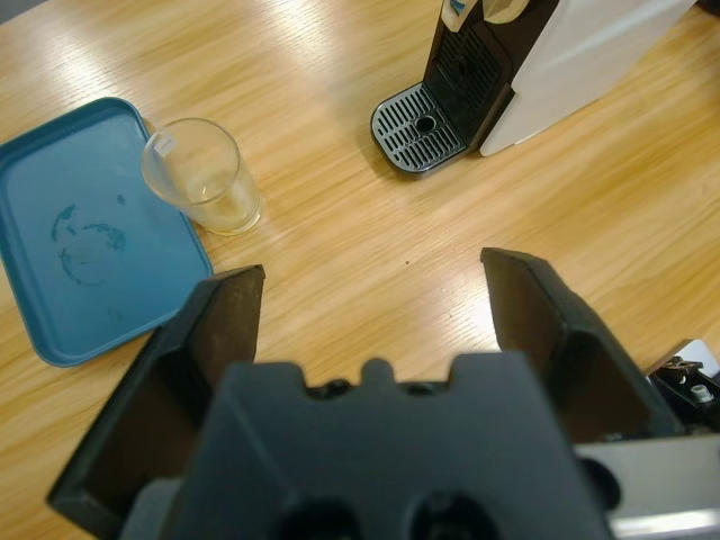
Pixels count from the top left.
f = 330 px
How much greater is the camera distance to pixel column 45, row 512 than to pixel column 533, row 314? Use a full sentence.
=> The depth of pixel column 45, row 512 exceeds that of pixel column 533, row 314 by 19.3cm.
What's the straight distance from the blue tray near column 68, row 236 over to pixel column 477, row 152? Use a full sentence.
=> The Euclidean distance from the blue tray near column 68, row 236 to pixel column 477, row 152 measures 42.2cm.
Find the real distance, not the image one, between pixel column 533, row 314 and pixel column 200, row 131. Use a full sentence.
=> The Euclidean distance from pixel column 533, row 314 to pixel column 200, row 131 measures 28.9cm.
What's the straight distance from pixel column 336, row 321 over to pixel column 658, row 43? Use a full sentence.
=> Pixel column 336, row 321 and pixel column 658, row 43 are 51.9cm apart.
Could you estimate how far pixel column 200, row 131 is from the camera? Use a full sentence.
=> The depth at pixel column 200, row 131 is 27.0cm.
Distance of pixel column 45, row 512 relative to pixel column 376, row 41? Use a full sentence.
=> The actual distance between pixel column 376, row 41 and pixel column 45, row 512 is close to 57.0cm.
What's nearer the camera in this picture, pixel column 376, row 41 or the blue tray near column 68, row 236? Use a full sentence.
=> Out of pixel column 376, row 41 and the blue tray near column 68, row 236, closest to the camera is the blue tray near column 68, row 236.
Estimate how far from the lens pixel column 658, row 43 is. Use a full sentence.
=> Measured from the camera, pixel column 658, row 43 is 39.4cm away.
